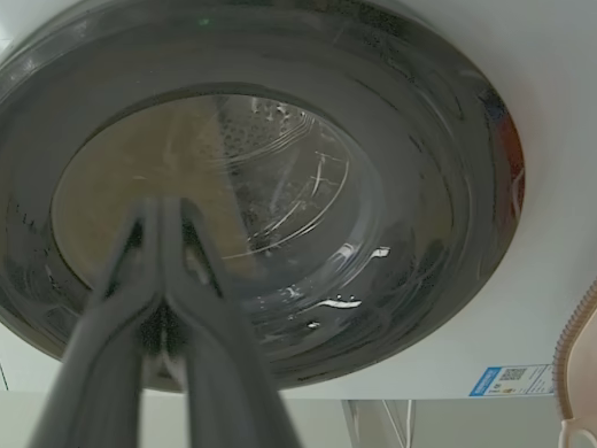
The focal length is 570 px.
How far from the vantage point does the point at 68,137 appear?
1.341 feet

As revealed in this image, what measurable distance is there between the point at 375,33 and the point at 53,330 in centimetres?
40.8

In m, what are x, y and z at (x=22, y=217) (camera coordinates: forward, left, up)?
(0.454, 0.236, 0.004)

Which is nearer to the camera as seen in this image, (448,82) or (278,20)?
(278,20)

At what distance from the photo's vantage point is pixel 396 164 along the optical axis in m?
0.468

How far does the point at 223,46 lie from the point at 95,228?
250 mm

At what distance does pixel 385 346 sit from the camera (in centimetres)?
63.0

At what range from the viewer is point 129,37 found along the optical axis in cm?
34.1

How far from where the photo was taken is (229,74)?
0.389 metres

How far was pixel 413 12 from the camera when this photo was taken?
41.3 cm

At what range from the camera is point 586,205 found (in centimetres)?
58.5

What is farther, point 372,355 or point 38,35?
point 372,355

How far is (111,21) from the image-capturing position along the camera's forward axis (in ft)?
1.086

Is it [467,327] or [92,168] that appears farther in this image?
[467,327]

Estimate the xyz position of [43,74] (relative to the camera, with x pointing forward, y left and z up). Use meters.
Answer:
(0.341, 0.165, 0.098)

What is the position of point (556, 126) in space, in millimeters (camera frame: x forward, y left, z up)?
(513, -203, 80)

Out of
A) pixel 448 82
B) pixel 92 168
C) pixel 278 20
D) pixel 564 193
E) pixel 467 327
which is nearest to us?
pixel 278 20

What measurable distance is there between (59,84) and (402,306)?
385 mm

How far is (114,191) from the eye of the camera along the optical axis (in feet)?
1.670

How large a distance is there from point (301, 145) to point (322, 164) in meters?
0.031

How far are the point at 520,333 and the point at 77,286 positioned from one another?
0.493 metres

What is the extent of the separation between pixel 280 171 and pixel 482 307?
0.270 metres

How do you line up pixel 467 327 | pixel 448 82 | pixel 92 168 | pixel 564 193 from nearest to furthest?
pixel 448 82 < pixel 92 168 < pixel 564 193 < pixel 467 327
